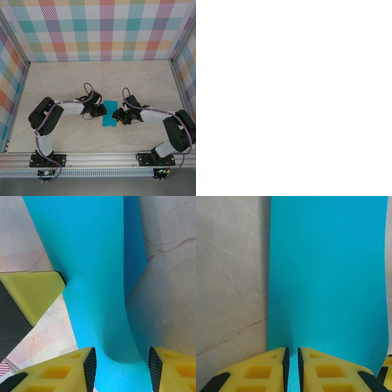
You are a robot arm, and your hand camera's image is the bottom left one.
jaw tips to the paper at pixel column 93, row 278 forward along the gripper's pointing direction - 33mm
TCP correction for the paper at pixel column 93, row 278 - 19mm to the left, 35mm up
